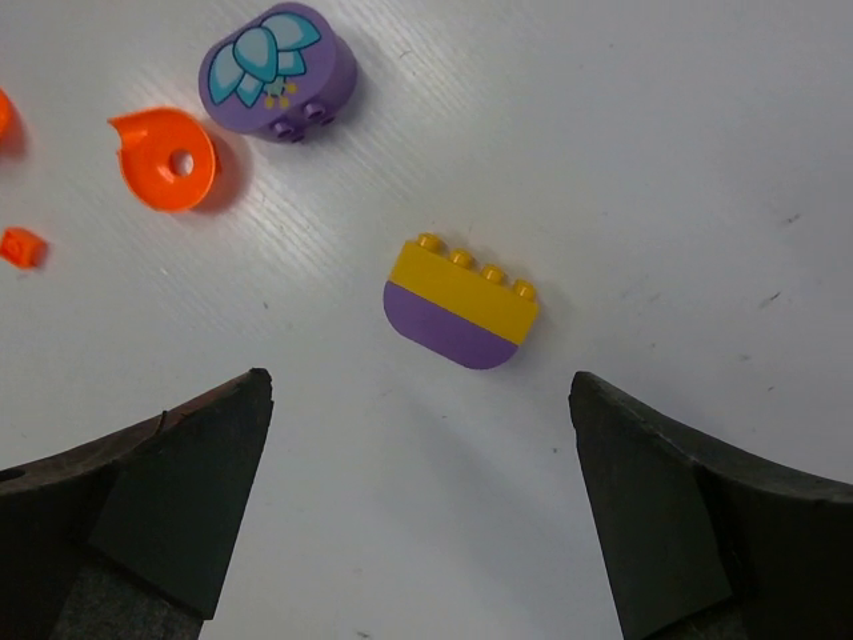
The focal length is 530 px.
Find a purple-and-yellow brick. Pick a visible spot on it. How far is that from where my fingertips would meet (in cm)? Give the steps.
Where the fingertips would meet: at (418, 382), depth ≈ 14.9 cm
Purple-and-yellow brick: at (460, 312), depth ≈ 22.4 cm
Ahead = object depth - fingertip depth = 22.4 - 14.9 = 7.5 cm
Right of the fingertips ≈ 1.5 cm
Down from the fingertips ≈ -2.0 cm
Distance = √(ahead² + right² + down²) = √(7.5² + 1.5² + (-2.0)²) = 7.9 cm
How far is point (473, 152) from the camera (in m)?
0.24
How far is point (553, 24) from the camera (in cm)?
22.7
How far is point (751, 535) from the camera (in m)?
0.06
